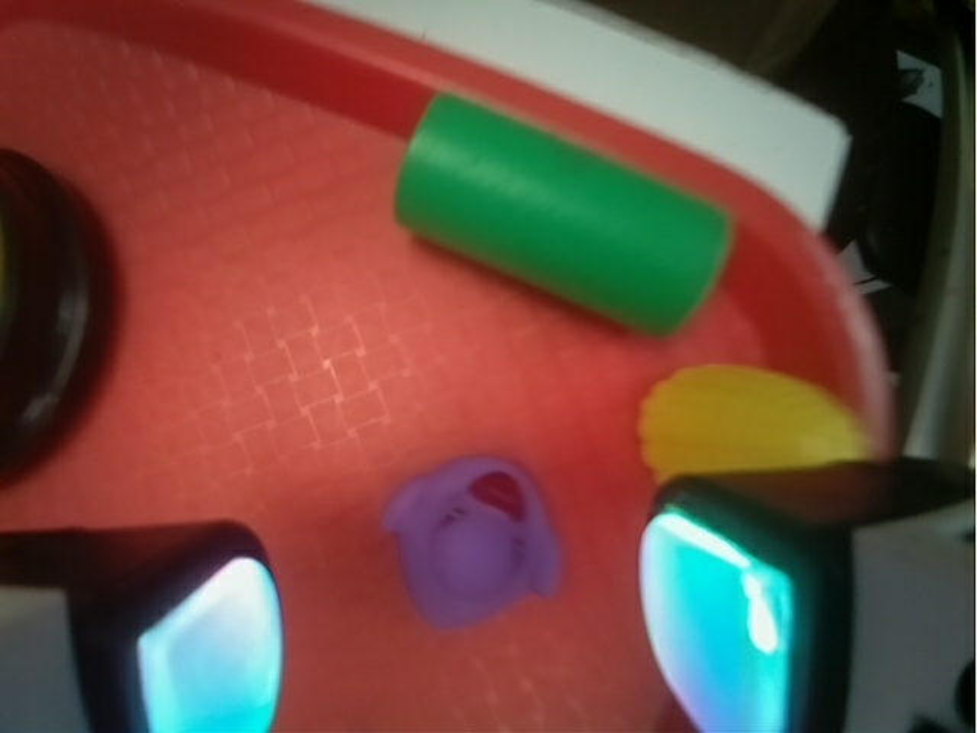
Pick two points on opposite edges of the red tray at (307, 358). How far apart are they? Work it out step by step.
True size ≈ 17.1 cm
Opposite edges: (109, 364), (883, 364)
Size in pixels = 883 − 109 = 774 px
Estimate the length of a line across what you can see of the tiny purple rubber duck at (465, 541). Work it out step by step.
True size ≈ 2.9 cm
Opposite edges: (402, 566), (543, 512)
Size in pixels = √((543 − 402)² + (566 − 512)²) = 151 px
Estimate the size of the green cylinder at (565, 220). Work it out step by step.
True size ≈ 6.2 cm
Opposite edges: (406, 151), (713, 284)
Size in pixels = √((713 − 406)² + (284 − 151)²) = 335 px
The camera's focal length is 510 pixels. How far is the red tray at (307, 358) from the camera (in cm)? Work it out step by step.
Depth = focal length × true size / size in pixels = 510 × 17.1 / 774 = 11.3 cm
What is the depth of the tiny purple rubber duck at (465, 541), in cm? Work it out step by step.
Depth = focal length × true size / size in pixels = 510 × 2.9 / 151 = 9.8 cm
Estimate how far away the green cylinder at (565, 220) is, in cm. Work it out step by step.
Depth = focal length × true size / size in pixels = 510 × 6.2 / 335 = 9.4 cm
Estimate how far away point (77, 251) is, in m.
0.107
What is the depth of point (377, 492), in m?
0.112
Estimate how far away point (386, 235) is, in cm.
11.8
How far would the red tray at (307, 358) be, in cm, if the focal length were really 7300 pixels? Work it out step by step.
Depth = focal length × true size / size in pixels = 7300 × 17.1 / 774 = 161.3 cm
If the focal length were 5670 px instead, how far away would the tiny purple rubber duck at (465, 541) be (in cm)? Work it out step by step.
Depth = focal length × true size / size in pixels = 5670 × 2.9 / 151 = 108.9 cm
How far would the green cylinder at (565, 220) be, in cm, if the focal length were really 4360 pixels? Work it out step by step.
Depth = focal length × true size / size in pixels = 4360 × 6.2 / 335 = 80.7 cm
